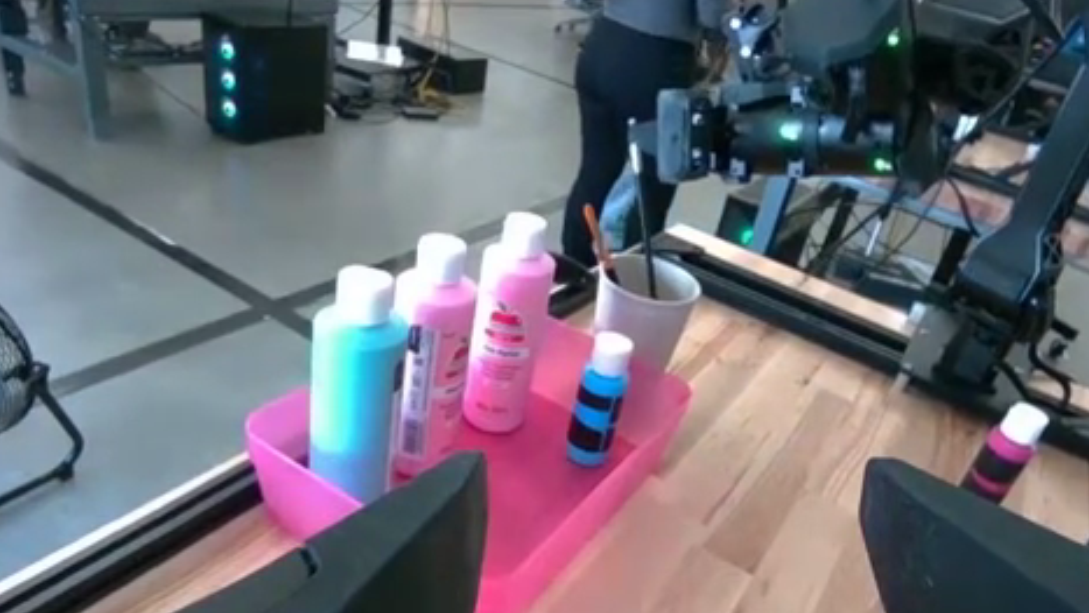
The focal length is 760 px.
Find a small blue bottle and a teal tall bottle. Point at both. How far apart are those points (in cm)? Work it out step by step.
Small blue bottle: pixel (607, 376), depth ≈ 51.9 cm
Teal tall bottle: pixel (357, 327), depth ≈ 38.8 cm
Difference across the image ≈ 13.1 cm
Depth difference = 51.9 - 38.8 = 13.1 cm
Distance = √(difference across the image² + depth difference²) = √(13.1² + 13.1²) = 18.5 cm
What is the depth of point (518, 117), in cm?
443.2
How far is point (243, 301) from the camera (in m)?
2.243
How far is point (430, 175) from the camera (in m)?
3.442
